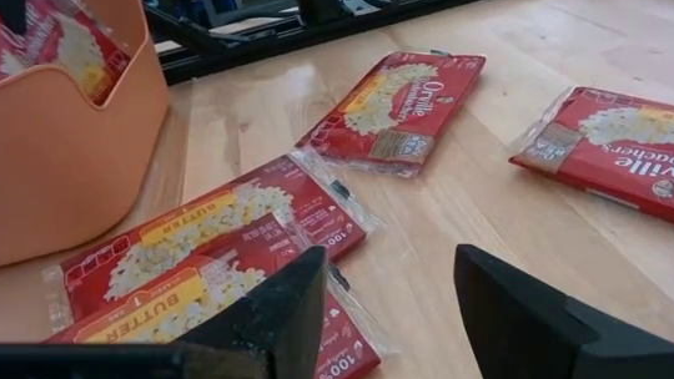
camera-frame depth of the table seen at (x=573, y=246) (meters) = 0.203
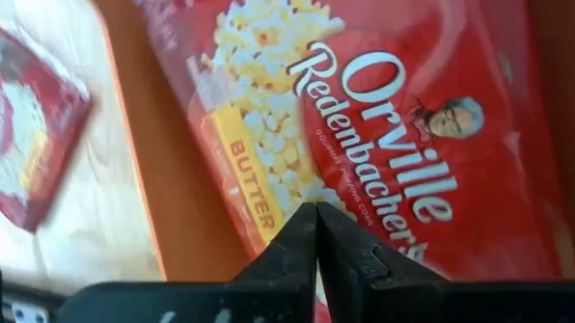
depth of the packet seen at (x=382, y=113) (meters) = 0.105
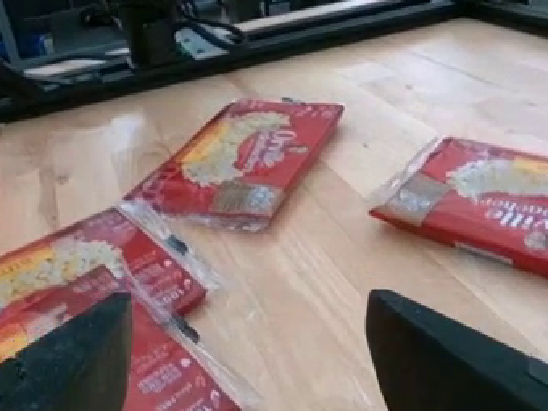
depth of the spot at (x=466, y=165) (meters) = 0.329
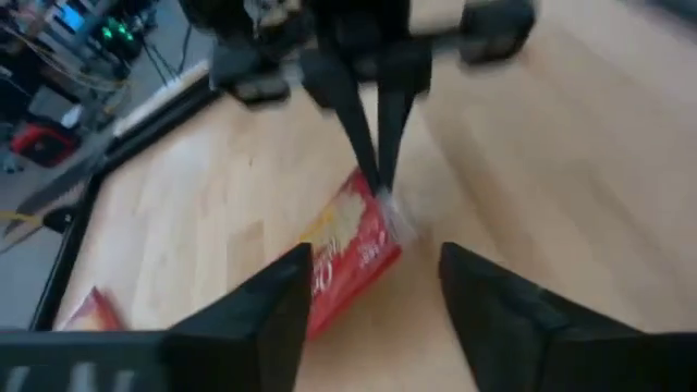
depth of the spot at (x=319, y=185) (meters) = 0.345
